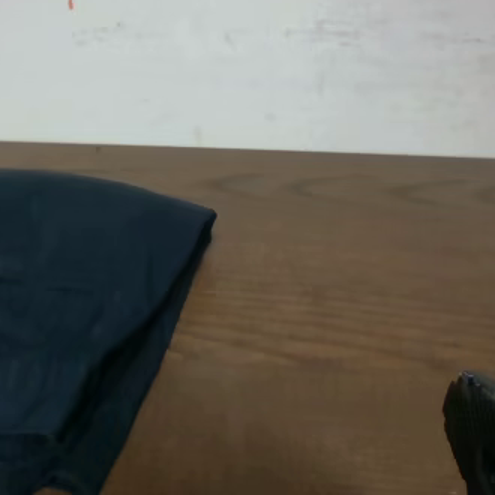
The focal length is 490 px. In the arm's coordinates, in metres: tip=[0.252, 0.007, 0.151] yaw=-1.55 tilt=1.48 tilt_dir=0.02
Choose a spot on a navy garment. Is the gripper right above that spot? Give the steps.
Navy garment: at (3, 276)
Where the gripper would land: below the image
Error right in the image ≈ -0.137 m
Error up in the image ≈ 0.189 m
Image right, in the arm's axes = (cos(yaw), sin(yaw)) = (cos(-1.55), sin(-1.55)) = (0.021, -1.000)
Image up, in the arm's axes = (-sin(yaw), cos(yaw)) = (1.000, 0.021)
Move = error right * image right + error up * image up = -0.137 * (0.021, -1.000) + 0.189 * (1.000, 0.021) = (0.186, 0.141) m
New position = tip + move = (0.252, 0.007) + (0.186, 0.141) = (0.438, 0.148) m
Distance to move = sqrt(0.186^2 + 0.141^2) = 0.233 m
Lined up (within 0.02 m)? 0.233 >= 0.02, so no
